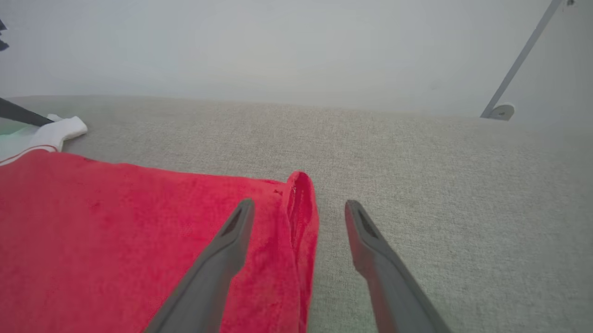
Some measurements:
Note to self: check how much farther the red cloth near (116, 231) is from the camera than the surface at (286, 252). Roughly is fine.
Depth difference is 2 centimetres.

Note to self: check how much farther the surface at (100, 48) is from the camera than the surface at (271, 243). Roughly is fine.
Depth difference is 28 centimetres.

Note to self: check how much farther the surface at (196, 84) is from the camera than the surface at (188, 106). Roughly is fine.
Depth difference is 15 centimetres.

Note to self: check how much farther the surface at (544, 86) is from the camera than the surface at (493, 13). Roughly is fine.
Depth difference is 7 centimetres.

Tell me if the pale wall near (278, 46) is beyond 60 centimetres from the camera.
nope

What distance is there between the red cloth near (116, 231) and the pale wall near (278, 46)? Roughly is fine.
roughly 34 centimetres

